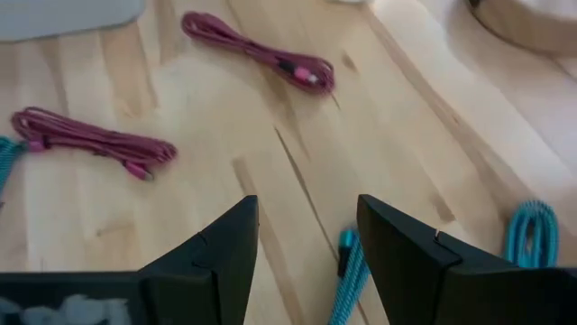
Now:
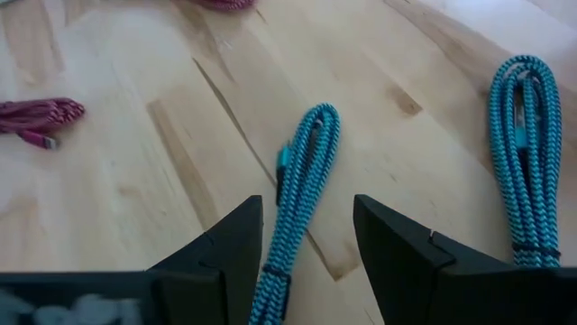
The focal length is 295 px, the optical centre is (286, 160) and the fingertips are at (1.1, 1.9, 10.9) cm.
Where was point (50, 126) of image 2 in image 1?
[149, 162]
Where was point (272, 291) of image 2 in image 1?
out of view
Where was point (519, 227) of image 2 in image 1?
out of view
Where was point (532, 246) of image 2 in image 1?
out of view
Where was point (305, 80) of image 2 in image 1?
[366, 170]
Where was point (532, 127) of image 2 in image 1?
[536, 258]
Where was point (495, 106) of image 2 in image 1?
[512, 233]
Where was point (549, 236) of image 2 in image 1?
out of view
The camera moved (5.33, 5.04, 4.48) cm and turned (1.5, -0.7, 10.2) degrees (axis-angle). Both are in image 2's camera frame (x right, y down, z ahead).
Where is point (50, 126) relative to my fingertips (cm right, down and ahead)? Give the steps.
Match in image 1: (149, 162)
Lens distortion: small
Corrected for the turn = (149, 162) rotated by (-1.5, 0.7, -10.2) degrees = (156, 193)
Parallax in x = 156 − 50 = 106 px
Pixels from centre = 156 − 286 = -130 px
Depth = (focal length × move right − pixels from centre × move ahead) / parallax = (295 × 5.33 − (-130) × 4.48) / 106 = (1572.35 − (-582.4)) / 106 = 2154.75 / 106 = 20.3 cm
Right of the camera ≈ -16.6 cm
Down from the camera ≈ -2.4 cm
Offset = (right, down, depth) − fingertips = (-16.6, -2.4, 20.3) − (1.1, 1.9, 10.9) = (-17.7, -4.3, 9.4) cm
Is that point where the fingertips would close? no
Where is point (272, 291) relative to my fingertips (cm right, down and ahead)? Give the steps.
Match in image 1: out of view, so can't triangulate
Depth by eye ≈ 12.4 cm
Right of the camera = (x − centre x) × depth / focal length = (272 − 286) × 12.4 / 295 = -0.6 cm
Down from the camera = (y − centre y) × depth / focal length = (291 − 160) × 12.4 / 295 = 5.5 cm
Offset = (right, down, depth) − fingertips = (-0.6, 5.5, 12.4) − (1.1, 1.9, 10.9) = (-1.7, 3.6, 1.5) cm
Is that point where the fingertips would close? no
